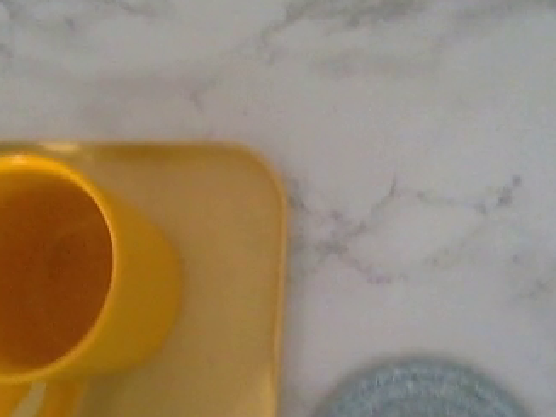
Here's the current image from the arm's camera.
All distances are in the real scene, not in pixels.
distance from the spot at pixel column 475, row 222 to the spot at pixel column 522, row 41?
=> Just about 0.087 meters.
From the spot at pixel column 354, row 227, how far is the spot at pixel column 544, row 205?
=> ~0.083 meters
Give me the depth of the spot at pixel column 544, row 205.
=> It's about 0.310 meters away.
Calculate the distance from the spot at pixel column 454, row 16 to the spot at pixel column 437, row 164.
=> roughly 0.072 meters
